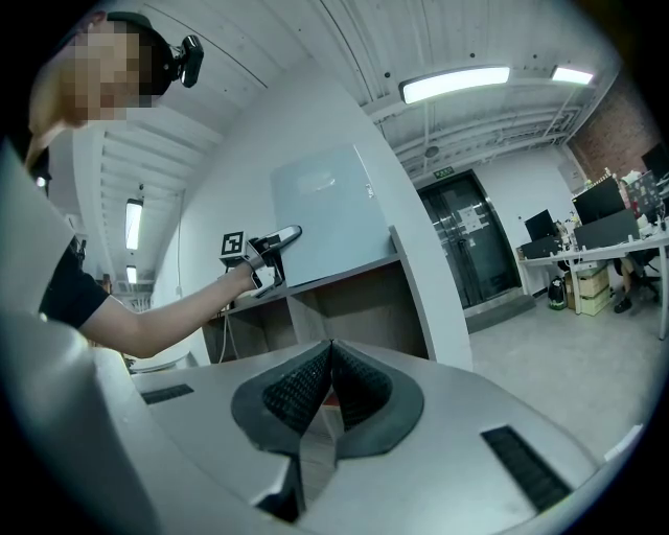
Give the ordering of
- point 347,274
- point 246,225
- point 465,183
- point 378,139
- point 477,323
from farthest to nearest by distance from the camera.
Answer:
point 465,183 → point 477,323 → point 246,225 → point 378,139 → point 347,274

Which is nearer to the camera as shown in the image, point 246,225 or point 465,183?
point 246,225

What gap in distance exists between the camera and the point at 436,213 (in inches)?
103.50

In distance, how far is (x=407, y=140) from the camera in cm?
164.7

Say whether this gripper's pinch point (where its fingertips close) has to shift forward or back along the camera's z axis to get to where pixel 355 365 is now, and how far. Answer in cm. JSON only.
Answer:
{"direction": "back", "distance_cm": 2.4}

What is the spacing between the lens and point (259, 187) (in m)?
0.636

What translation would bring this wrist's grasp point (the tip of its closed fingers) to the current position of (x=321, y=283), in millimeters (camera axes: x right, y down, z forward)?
(-20, -16, 205)

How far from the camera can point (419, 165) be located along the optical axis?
210.9 cm

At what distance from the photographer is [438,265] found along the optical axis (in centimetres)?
32.8

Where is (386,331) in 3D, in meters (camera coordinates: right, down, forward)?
(0.129, 0.168, 0.369)

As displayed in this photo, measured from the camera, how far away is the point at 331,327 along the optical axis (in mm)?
432

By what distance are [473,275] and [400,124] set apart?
2.652 metres

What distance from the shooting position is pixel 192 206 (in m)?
1.136

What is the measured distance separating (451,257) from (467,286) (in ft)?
2.026

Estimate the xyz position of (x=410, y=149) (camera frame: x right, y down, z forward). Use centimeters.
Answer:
(101.2, -154.9, 172.8)

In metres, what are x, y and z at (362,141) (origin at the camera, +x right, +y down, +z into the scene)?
(0.088, -0.399, 0.430)

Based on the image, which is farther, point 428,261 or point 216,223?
point 216,223

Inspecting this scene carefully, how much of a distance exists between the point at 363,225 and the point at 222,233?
2.712 ft

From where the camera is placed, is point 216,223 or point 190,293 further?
point 190,293

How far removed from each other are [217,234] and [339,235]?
2.764 feet

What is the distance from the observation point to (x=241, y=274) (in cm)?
32.3

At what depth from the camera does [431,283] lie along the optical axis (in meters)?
0.332

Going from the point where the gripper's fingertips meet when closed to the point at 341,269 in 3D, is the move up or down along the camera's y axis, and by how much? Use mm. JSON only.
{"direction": "up", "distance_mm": 44}

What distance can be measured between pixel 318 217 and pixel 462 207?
10.834ft

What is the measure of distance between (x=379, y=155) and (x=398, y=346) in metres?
0.531

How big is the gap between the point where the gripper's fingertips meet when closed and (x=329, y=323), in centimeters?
34.7

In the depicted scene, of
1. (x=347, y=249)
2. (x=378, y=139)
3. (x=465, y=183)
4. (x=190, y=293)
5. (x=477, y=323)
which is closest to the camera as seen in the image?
(x=347, y=249)
